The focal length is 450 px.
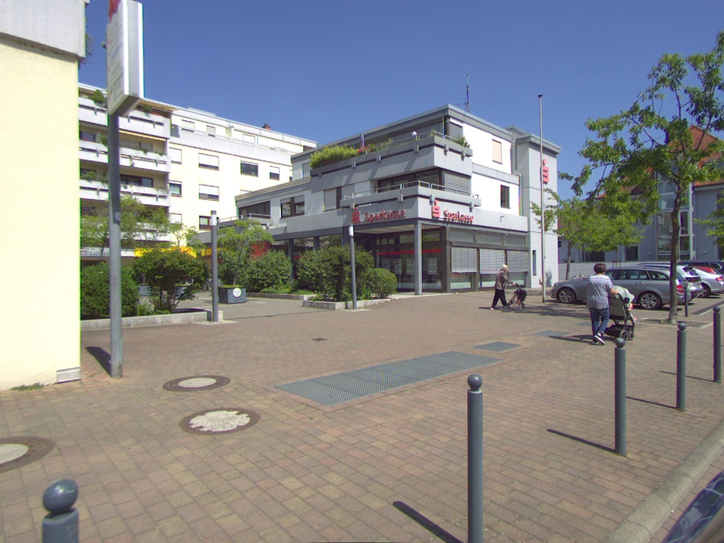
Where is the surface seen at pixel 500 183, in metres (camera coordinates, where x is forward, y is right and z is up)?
(27.03, 8.30, 5.11)

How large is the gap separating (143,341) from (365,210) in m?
15.6

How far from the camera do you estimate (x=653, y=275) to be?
51.3ft

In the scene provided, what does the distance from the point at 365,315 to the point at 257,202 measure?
22.9 metres

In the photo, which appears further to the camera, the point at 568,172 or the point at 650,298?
the point at 650,298

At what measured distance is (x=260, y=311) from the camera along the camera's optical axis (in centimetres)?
1583

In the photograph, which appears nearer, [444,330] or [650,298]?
[444,330]

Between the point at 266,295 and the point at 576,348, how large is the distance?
19223 millimetres

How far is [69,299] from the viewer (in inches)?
216

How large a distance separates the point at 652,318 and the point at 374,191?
1605 centimetres

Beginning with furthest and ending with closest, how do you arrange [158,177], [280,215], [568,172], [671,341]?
[158,177] > [280,215] > [568,172] > [671,341]

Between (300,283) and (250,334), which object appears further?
(300,283)

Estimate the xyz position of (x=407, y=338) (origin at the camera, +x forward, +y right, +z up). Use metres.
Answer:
(9.08, 0.92, -1.29)

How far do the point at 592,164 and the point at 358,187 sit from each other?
50.1ft

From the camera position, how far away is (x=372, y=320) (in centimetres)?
1199

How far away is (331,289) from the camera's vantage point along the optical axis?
17.2 meters

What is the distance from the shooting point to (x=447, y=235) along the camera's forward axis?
22296 mm

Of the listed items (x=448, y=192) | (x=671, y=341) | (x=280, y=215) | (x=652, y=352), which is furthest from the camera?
(x=280, y=215)

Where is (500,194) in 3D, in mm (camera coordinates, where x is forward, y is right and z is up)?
(27009, 8285, 4440)

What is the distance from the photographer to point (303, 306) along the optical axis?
17760 mm

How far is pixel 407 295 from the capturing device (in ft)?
66.1

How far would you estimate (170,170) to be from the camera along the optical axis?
37733mm

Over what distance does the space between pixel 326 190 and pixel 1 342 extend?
79.0 feet
